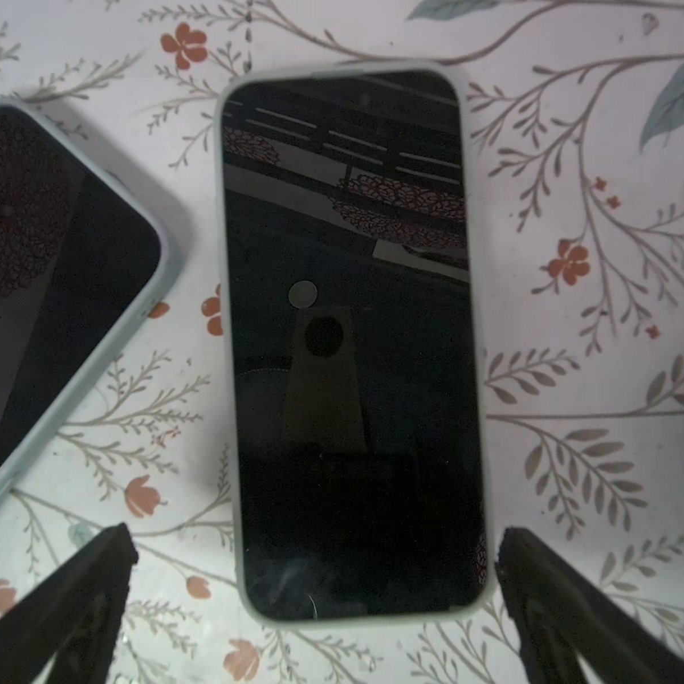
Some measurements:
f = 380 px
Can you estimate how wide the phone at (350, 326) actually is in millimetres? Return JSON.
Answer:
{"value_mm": 76}
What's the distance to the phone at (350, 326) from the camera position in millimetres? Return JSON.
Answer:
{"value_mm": 117}
